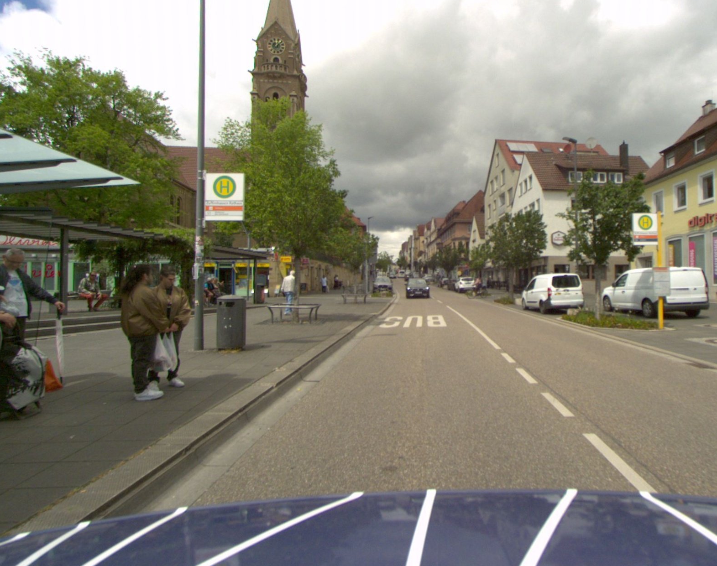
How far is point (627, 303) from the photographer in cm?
1442

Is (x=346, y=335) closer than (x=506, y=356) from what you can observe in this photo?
No

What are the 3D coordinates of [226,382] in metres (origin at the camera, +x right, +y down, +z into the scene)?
(-1.85, 1.48, 6.64)

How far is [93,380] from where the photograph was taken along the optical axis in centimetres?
689

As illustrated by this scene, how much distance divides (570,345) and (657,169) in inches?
927

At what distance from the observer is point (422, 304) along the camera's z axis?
82.1 feet

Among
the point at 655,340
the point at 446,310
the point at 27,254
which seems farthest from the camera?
the point at 27,254

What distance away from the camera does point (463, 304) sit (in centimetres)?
2406

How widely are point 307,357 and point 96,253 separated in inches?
536

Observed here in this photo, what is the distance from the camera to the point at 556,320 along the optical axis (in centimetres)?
1430

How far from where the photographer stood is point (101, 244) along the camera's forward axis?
668 inches

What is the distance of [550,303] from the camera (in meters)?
15.9

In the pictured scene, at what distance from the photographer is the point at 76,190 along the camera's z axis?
494 cm

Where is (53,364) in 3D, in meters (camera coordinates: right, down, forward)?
(-3.74, 1.03, 6.09)

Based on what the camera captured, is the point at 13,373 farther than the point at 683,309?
No

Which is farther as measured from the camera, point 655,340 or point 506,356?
point 655,340

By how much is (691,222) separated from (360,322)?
1914 centimetres

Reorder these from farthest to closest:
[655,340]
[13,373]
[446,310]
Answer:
[446,310] → [655,340] → [13,373]

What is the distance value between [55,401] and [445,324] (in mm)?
10641

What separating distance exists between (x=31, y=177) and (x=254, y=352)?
209 inches

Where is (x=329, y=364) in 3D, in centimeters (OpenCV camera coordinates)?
(-47, 164, 862)

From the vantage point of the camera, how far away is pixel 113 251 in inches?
658

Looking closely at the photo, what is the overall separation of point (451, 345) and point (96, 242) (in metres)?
13.4
